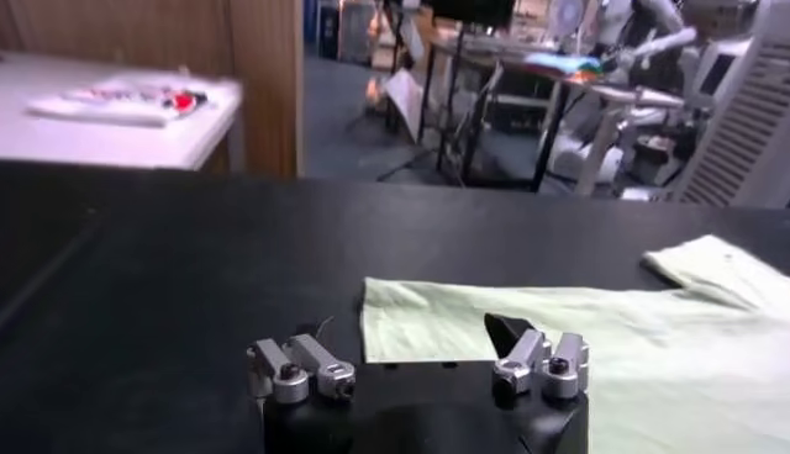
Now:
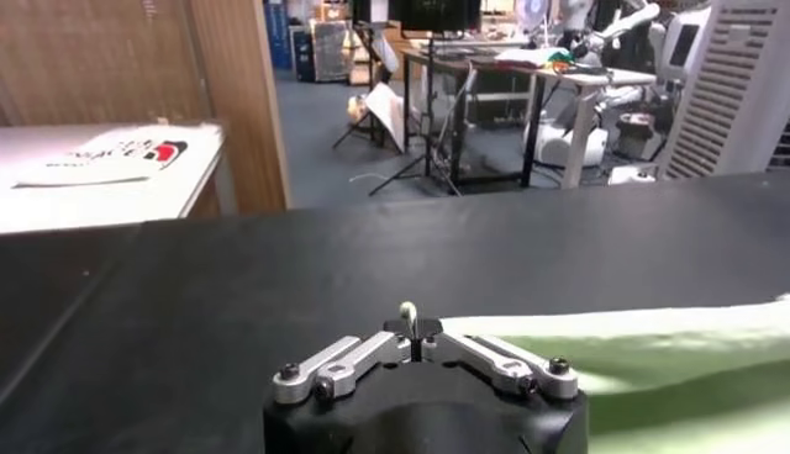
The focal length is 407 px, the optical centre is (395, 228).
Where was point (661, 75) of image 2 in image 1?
[688, 102]
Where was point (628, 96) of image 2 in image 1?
[651, 118]
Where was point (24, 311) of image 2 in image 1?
[23, 240]
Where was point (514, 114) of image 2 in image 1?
[531, 120]
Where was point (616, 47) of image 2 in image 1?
[644, 68]
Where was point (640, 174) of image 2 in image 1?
[651, 198]
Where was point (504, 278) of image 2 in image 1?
[522, 278]
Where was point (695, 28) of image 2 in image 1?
[731, 59]
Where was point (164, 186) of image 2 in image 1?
[179, 136]
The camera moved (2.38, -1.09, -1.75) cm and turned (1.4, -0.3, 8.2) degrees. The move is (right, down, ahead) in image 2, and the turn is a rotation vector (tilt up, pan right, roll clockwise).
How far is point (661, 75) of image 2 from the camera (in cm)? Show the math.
Same point in image 1: (688, 102)
Lens distortion: small
Corrected for the turn = (688, 102) rotated by (-1.4, 0.3, -8.2) degrees = (669, 72)
Disparity in x = 669 - 661 = 8 px, too small to triangulate
Depth by eye ≈ 178.5 cm
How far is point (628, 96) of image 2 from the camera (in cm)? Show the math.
Same point in image 1: (651, 118)
Lens distortion: small
Corrected for the turn = (651, 118) rotated by (-1.4, 0.3, -8.2) degrees = (635, 93)
Disparity in x = 635 - 628 = 7 px, too small to triangulate
Depth by eye ≈ 190.5 cm
